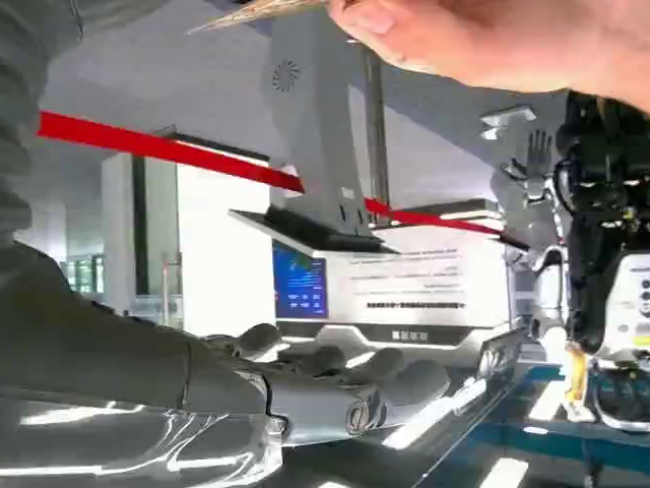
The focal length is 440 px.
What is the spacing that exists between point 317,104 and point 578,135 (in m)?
1.088

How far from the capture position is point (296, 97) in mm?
1236

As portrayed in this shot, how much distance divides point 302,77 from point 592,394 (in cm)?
160.3

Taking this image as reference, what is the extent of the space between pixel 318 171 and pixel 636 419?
146.6 cm

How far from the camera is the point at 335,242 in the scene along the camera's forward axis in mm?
1136

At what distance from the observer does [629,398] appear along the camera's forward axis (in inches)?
64.84

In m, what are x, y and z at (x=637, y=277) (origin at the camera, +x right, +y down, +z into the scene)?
(1.116, 0.118, 1.545)

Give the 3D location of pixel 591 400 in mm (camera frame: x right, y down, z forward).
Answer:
(1044, 611, 1693)

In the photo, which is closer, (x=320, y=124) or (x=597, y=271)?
(x=320, y=124)

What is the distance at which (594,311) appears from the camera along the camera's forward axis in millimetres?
1605

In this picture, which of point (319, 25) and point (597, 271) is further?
point (597, 271)

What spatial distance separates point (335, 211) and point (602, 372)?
1318mm

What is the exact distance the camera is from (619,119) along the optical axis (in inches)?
66.74

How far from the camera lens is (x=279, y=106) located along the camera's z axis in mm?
1262

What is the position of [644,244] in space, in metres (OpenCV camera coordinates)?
(1.199, 0.002, 1.624)

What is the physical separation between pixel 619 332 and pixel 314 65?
1.396 m

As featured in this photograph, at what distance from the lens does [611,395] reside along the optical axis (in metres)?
1.677

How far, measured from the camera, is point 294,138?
4.075ft

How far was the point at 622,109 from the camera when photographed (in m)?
1.700

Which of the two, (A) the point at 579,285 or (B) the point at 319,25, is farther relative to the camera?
(A) the point at 579,285

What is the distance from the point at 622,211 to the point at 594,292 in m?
0.317
